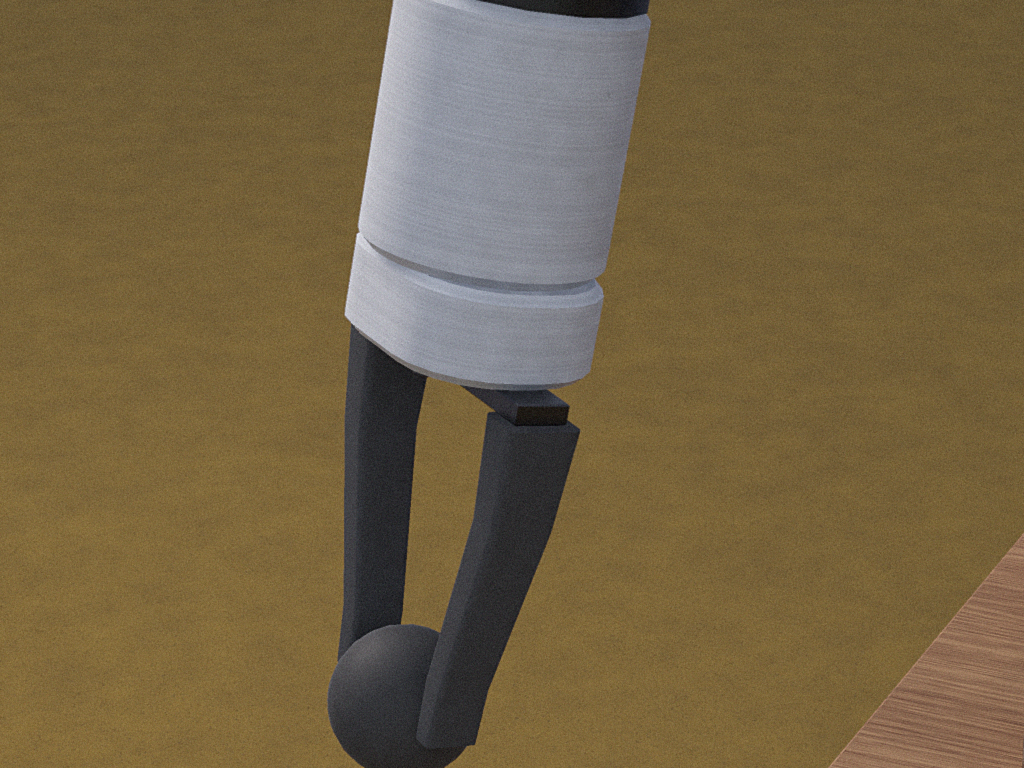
So how far away from us is the ball located at (385,699) in this picture? Reply in plain English. The ball located at (385,699) appears at a camera distance of 79.7 cm.
So how far away from us is the point at (941,65) in this picture? Reply in plain English. The point at (941,65) appears at a camera distance of 488.7 cm.
So how far away from us is the point at (426,134) in this picture? Reply in plain English. The point at (426,134) appears at a camera distance of 74.2 cm.
So how far away from us is the point at (529,237) in this picture? Reply in plain English. The point at (529,237) appears at a camera distance of 74.5 cm.
So how far away from us is the point at (512,49) in this picture? Reply in plain English. The point at (512,49) appears at a camera distance of 72.9 cm.
So how far away from us is the point at (307,647) in this picture? Reply in plain English. The point at (307,647) appears at a camera distance of 285.8 cm.
please estimate depth for the point at (371,292)
Reply in plain English. Looking through the camera, the point at (371,292) is about 77.2 cm away.
